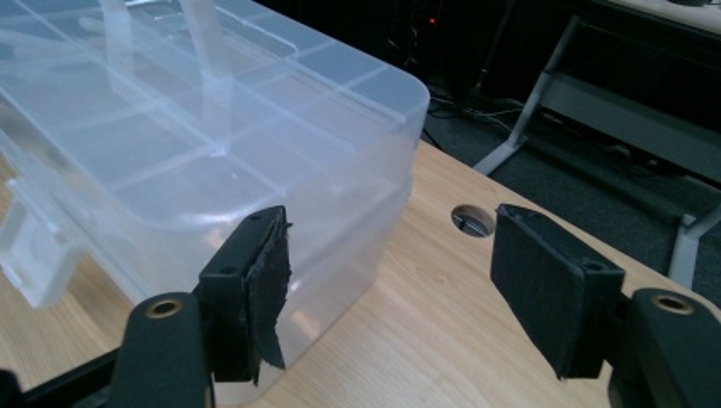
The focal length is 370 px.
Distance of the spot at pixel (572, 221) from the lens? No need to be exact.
1.4 metres
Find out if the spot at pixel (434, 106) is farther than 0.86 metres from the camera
yes
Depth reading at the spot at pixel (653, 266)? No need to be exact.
1.3 metres
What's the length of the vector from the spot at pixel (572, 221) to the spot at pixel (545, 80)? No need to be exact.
0.6 metres
